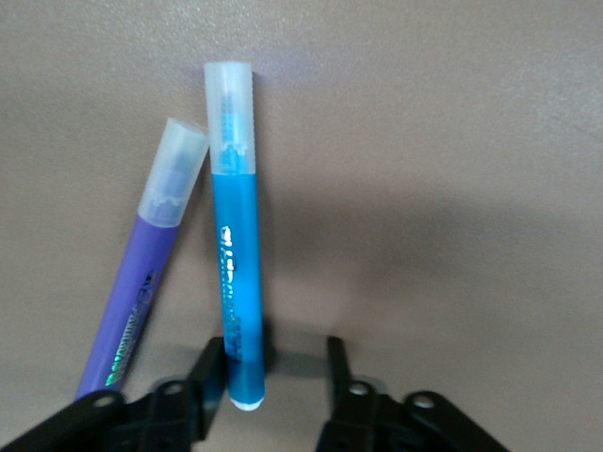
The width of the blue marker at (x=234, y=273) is 1.4 cm.
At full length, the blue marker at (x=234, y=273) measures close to 12.7 cm.
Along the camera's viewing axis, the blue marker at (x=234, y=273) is 12.7 cm out.
